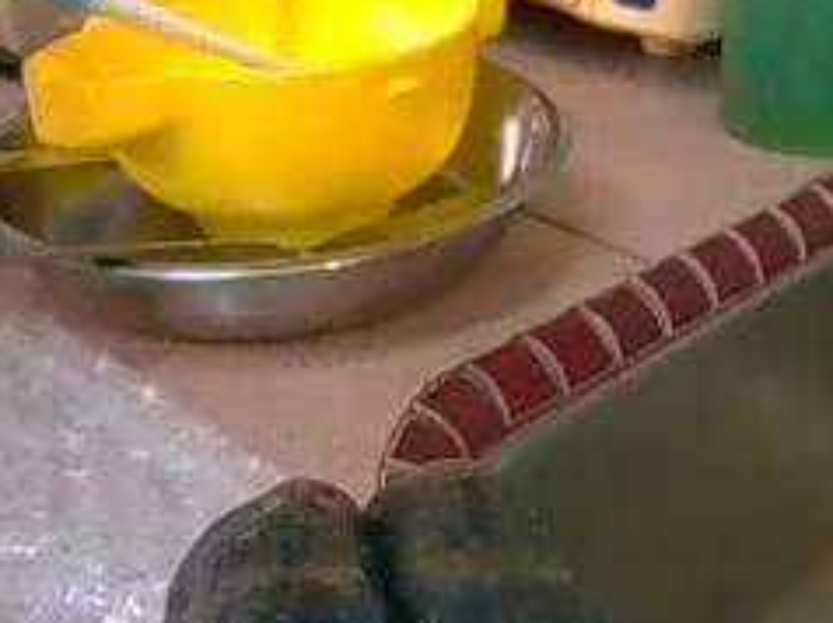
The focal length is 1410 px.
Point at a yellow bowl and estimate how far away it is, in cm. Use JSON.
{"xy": [302, 155], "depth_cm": 34.2}
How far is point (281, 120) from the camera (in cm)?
33.7
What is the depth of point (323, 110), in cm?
33.6
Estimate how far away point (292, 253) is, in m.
0.361
